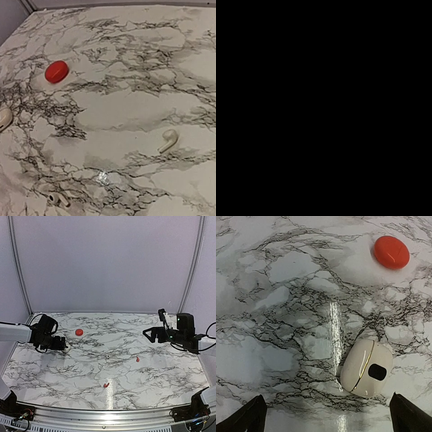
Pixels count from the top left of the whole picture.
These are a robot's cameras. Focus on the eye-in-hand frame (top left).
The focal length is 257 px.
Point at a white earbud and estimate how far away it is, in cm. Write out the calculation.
Position in the image: (168, 140)
Edges: (166, 150), (172, 129)
Size in pixels = sqrt((172 - 166)^2 + (150 - 129)^2) = 22 px
Actual size: about 2.6 cm
Depth = focal length * actual size / size in pixels = 257 * 2.6 / 22 = 30.4 cm
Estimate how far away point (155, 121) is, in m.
0.338
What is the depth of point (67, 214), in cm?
29.6
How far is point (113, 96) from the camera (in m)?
0.394
